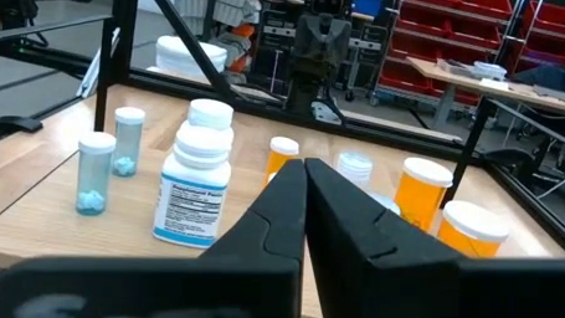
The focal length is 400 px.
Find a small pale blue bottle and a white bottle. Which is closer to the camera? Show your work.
Small pale blue bottle: at (129, 116), depth: about 36.1 cm
White bottle: at (195, 169), depth: about 28.2 cm
Comparison: 28.2 < 36.1
Closer: white bottle
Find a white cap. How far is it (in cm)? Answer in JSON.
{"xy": [479, 225], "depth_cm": 28.9}
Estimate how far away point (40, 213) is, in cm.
30.4
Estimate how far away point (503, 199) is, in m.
0.638
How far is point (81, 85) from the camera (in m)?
0.702
